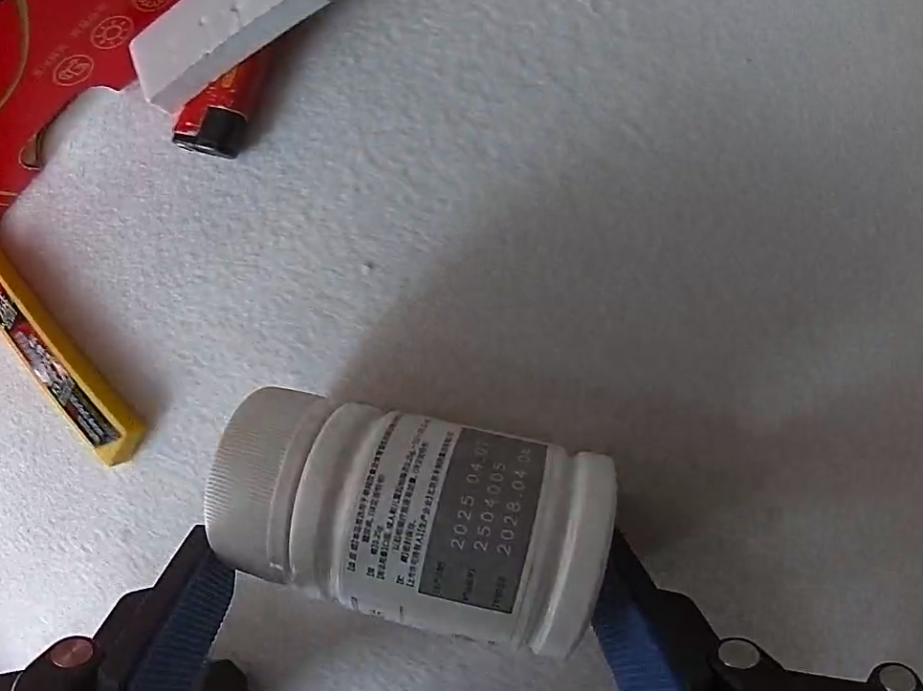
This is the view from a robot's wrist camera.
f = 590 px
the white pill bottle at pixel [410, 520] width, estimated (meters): 0.035
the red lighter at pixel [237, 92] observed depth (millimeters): 125
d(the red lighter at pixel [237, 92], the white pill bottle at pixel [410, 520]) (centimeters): 10.6
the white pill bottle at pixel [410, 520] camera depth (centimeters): 9.0
